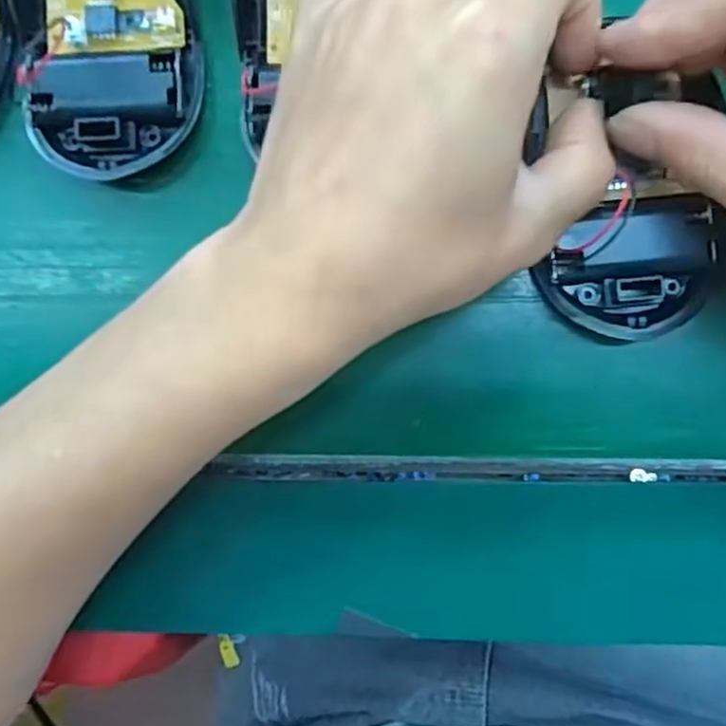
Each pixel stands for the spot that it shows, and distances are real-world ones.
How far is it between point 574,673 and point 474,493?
0.226 metres

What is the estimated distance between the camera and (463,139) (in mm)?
161

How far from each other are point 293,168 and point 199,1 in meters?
0.100

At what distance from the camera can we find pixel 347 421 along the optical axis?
236 millimetres

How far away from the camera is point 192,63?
0.764ft

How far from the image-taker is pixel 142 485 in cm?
18.1

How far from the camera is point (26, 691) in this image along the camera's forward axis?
0.219m

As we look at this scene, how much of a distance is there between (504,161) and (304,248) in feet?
0.170

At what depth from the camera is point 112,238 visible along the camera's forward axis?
242 millimetres

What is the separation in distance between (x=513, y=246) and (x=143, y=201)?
129 mm

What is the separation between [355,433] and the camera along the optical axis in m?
0.237

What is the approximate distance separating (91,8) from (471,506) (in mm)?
212

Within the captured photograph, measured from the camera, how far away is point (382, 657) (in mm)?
410

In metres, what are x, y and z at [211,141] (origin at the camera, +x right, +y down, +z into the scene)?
(-0.050, -0.074, 0.238)

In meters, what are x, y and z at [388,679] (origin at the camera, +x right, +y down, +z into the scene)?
(0.016, 0.175, 0.406)

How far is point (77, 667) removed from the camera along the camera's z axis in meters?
0.524

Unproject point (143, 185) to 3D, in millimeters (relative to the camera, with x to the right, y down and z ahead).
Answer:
(-72, -60, 240)

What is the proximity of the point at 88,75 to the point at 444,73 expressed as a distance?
13.2 cm
